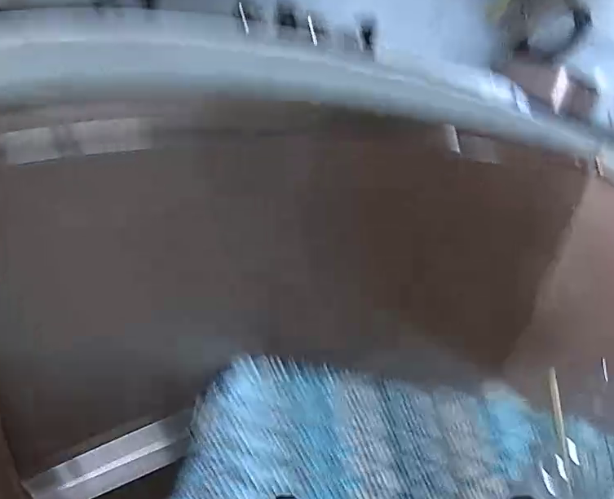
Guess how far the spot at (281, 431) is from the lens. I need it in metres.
Depth: 0.456 metres.
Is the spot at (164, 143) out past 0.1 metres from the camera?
Yes.
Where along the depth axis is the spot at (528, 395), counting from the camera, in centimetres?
Around 119.7 centimetres.
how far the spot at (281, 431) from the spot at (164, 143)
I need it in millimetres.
They're about 282 millimetres apart.
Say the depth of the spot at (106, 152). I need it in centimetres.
It's roughly 33.6 centimetres from the lens.
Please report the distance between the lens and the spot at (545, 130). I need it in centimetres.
Somewhere near 76.7 centimetres.
